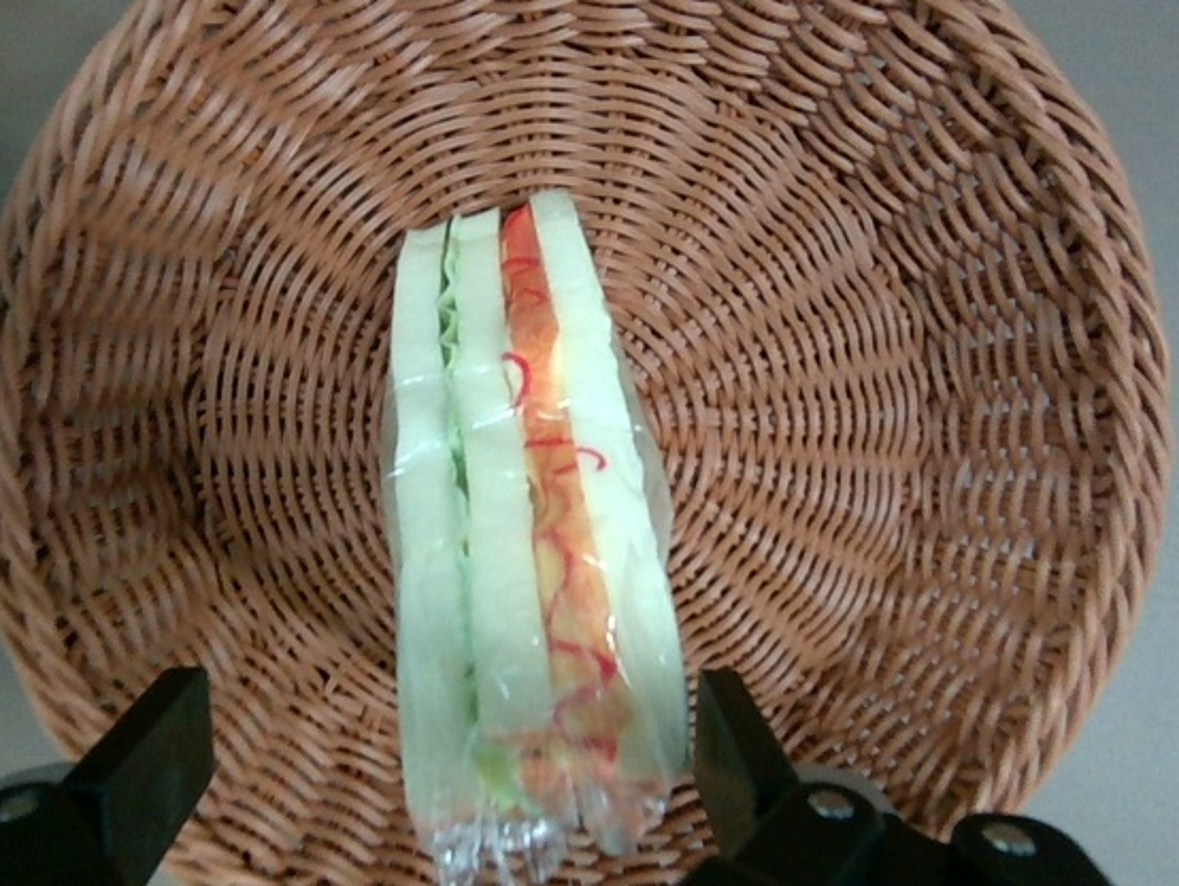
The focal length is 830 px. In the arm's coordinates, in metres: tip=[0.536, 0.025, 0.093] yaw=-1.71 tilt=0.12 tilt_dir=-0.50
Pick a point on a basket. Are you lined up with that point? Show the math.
Basket: pixel (899, 277)
Spot straight below the gripper: (459, 682)
Offset right in the picture ≈ 0.129 m
Offset up in the picture ≈ 0.088 m
Picture right, in the arm's axes = (cos(yaw), sin(yaw)) = (cos(-1.71), sin(-1.71)) = (-0.139, -0.990)
Picture up, in the arm's axes = (-sin(yaw), cos(yaw)) = (0.990, -0.139)
Move = offset right × picture right + offset up × picture up = 0.129 × (-0.139, -0.990) + 0.088 × (0.990, -0.139) = (0.069, -0.140) m
New position = tip + move = (0.536, 0.025) + (0.069, -0.140) = (0.605, -0.115) m
Length of the move = √(0.069² + (-0.140)²) = 0.156 m
Lined up (within 0.02 m)? 0.156 ≥ 0.02, so no
